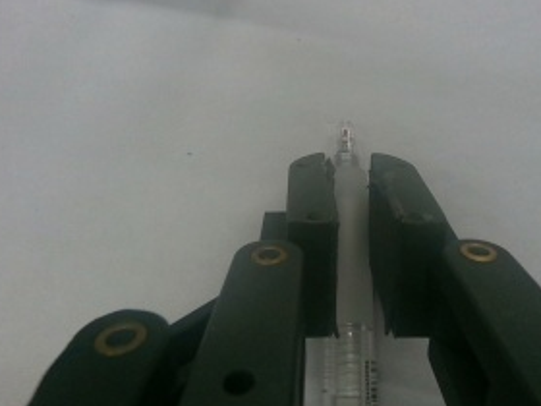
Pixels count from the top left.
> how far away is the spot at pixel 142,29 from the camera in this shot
14.3 cm
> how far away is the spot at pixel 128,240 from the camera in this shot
11.3 cm
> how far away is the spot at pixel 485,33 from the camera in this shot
13.0 cm
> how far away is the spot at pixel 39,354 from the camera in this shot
10.4 cm
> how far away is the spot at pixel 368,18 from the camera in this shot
13.6 cm
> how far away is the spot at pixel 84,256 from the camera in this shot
11.3 cm
